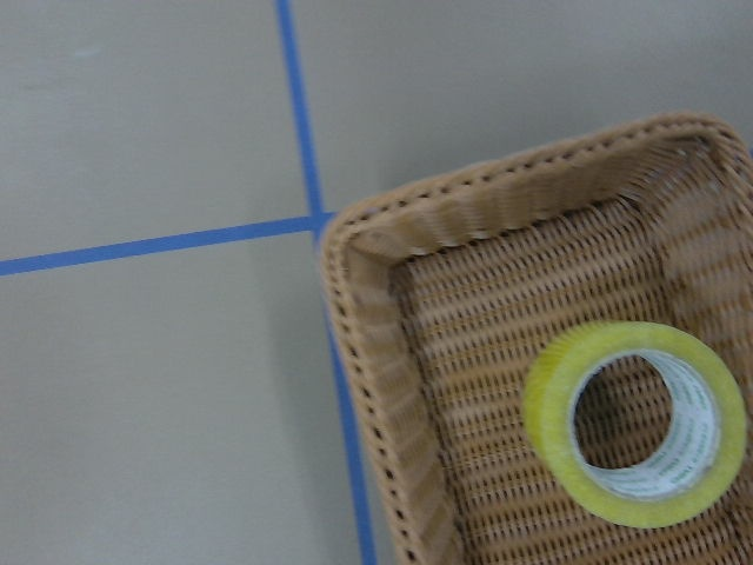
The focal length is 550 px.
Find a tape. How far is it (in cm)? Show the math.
Location: (671, 487)
Edge pixels: (634, 323), (634, 526)
Span in the image = 526 - 323 = 203 px
Actual span ~ 10.7 cm
Depth = focal length * actual span / span in the image = 550 * 10.7 / 203 = 29.0 cm
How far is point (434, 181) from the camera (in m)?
0.307
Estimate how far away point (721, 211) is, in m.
0.305
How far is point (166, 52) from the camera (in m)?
0.384
